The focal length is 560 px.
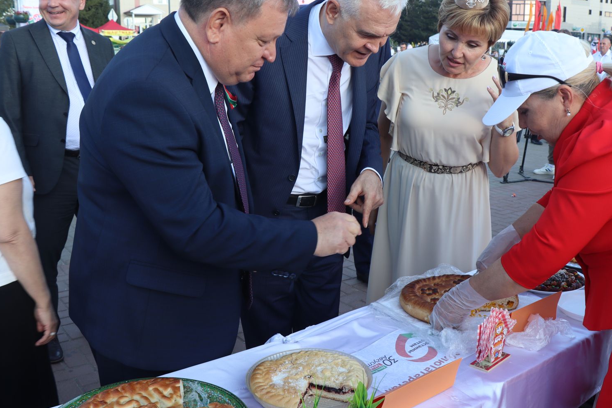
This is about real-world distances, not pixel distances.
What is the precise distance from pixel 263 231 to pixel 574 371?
116cm

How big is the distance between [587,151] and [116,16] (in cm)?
4088

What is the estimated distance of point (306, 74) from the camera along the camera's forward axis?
221 centimetres

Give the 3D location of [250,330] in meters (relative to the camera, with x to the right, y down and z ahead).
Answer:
(-0.24, 0.56, 2.48)

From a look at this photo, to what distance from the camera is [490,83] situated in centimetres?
270

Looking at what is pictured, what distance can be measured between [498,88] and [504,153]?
344 millimetres

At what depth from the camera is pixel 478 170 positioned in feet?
9.15

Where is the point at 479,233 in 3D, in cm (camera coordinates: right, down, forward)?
(91, 16, 287)

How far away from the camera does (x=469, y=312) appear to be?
5.76 feet

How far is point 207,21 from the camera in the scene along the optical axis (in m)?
1.47

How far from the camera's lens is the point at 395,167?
9.75ft

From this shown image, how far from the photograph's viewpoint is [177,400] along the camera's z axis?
132cm

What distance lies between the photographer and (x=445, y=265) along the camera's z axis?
2399mm

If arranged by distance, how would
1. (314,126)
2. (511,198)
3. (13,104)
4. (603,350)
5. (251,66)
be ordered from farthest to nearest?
(511,198) > (13,104) > (314,126) > (603,350) > (251,66)

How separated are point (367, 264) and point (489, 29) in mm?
2754

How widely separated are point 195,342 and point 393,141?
1620 millimetres

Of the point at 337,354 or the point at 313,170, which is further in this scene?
the point at 313,170

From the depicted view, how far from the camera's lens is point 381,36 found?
204 cm

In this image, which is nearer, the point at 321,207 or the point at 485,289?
the point at 485,289

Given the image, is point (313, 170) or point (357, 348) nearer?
point (357, 348)

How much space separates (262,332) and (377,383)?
99 centimetres

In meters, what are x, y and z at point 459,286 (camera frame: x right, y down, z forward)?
(0.49, 0.26, 1.74)

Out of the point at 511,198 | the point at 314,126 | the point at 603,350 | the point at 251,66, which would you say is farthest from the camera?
the point at 511,198
